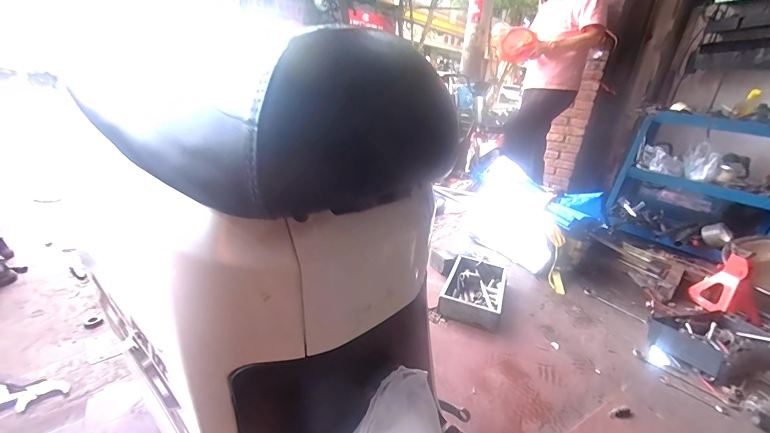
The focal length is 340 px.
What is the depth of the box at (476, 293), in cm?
129.3
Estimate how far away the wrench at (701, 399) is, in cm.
94.5
